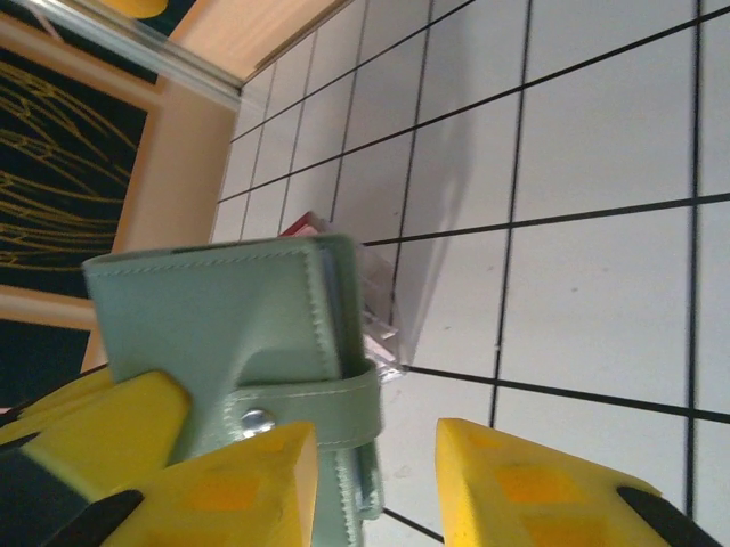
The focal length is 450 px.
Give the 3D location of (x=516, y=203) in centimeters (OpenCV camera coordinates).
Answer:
(9.8, -4.9, 29.2)

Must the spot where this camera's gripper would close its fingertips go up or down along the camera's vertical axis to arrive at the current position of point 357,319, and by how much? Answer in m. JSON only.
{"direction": "up", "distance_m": 0.022}

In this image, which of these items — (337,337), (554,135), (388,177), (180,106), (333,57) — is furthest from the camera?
(180,106)

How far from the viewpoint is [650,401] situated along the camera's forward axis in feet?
0.694

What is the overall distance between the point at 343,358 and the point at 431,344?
0.630 feet

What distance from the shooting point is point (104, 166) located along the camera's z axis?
0.663m

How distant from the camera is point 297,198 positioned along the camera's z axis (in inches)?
19.97

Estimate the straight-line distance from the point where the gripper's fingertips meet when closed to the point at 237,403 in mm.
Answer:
57

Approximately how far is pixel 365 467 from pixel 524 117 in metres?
0.255

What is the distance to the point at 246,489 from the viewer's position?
0.226 feet

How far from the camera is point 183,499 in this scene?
63 millimetres

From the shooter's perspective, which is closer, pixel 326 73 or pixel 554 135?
pixel 554 135

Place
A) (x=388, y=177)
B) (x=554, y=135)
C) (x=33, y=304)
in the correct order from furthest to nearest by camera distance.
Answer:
(x=33, y=304) → (x=388, y=177) → (x=554, y=135)

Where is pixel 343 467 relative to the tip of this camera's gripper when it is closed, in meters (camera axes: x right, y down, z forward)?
(-0.008, 0.023, 0.042)

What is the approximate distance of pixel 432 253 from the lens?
0.336m

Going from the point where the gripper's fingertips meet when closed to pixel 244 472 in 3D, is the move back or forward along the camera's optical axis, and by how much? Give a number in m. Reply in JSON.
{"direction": "back", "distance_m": 0.023}

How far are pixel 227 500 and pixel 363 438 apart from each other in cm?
6.6

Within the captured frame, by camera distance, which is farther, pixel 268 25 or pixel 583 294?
pixel 268 25

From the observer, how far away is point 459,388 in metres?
0.293

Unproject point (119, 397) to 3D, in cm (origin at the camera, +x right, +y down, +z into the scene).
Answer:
(-7.1, 3.5, 13.0)

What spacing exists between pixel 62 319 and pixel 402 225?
0.529 m

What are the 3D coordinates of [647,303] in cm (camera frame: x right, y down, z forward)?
(14.0, 1.3, 22.2)

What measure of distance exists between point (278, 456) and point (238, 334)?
6.1cm

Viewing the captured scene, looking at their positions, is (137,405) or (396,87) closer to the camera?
(137,405)

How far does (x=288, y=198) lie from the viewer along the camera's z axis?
1.717 ft

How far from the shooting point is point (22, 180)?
0.600 metres

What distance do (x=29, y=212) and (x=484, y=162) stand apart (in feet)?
2.000
